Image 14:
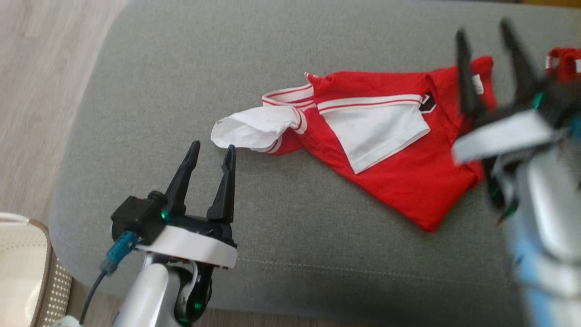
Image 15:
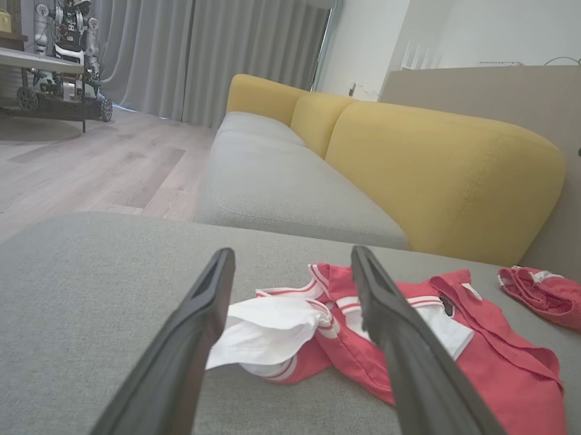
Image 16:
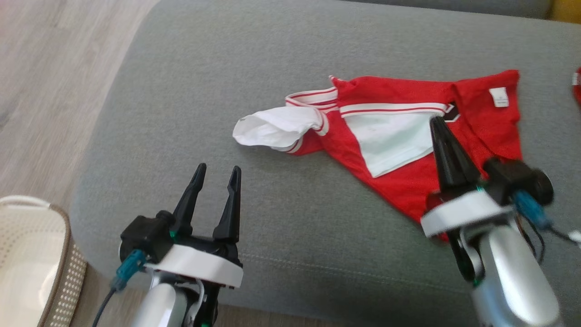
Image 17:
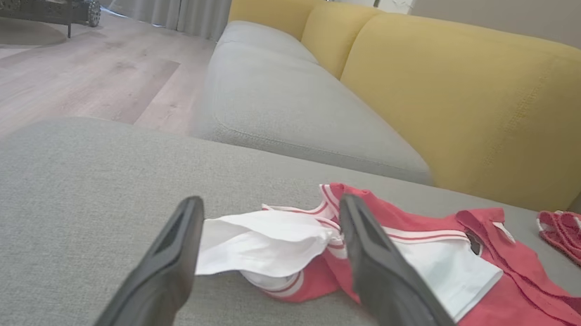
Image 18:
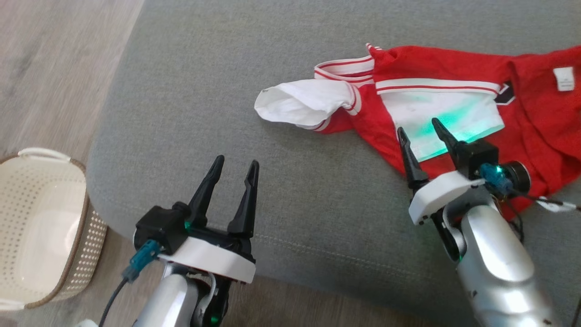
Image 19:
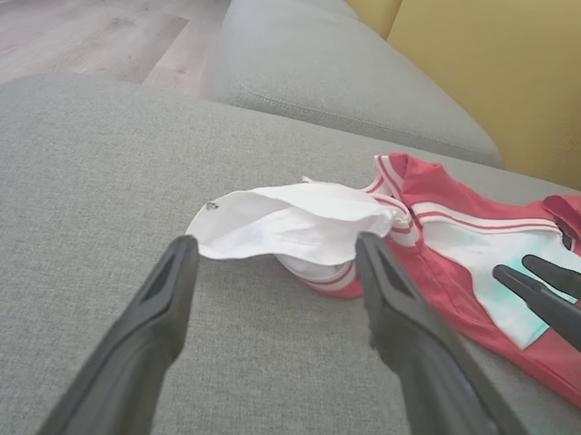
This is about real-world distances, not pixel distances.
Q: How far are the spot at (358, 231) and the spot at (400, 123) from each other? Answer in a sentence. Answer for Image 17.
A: The real-world distance between the spot at (358, 231) and the spot at (400, 123) is approximately 1.01 metres.
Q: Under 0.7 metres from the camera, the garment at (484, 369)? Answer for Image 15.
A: Yes.
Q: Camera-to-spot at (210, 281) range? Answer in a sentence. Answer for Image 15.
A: The depth of the spot at (210, 281) is 0.09 metres.
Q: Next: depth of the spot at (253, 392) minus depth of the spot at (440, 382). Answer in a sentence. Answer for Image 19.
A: Compared with the spot at (440, 382), the spot at (253, 392) is farther from the lens by 0.13 metres.
